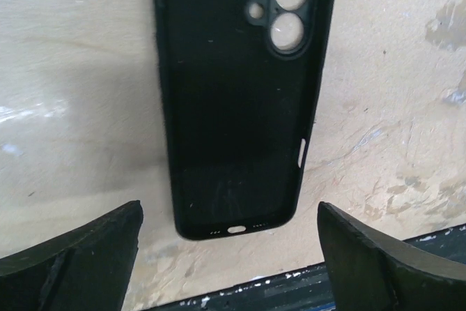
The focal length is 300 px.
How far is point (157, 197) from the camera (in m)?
0.169
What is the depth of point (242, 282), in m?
0.236
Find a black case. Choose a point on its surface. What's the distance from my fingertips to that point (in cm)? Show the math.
Where the fingertips would meet: at (229, 206), depth ≈ 14.8 cm
Black case: at (239, 85), depth ≈ 14.3 cm
Ahead = object depth - fingertip depth = 14.3 - 14.8 = -0.5 cm
Right of the fingertips ≈ 0.5 cm
Down from the fingertips ≈ -5.9 cm
Distance = √(ahead² + right² + down²) = √((-0.5)² + 0.5² + (-5.9)²) = 5.9 cm
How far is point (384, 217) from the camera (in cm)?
24.6
